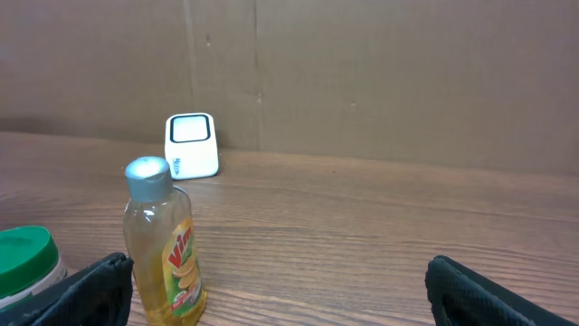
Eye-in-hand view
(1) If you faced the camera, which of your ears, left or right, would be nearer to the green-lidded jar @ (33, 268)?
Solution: Right.
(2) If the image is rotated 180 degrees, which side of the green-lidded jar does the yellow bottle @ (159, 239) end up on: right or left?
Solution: Left.
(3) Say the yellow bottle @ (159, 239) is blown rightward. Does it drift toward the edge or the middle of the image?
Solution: The middle.
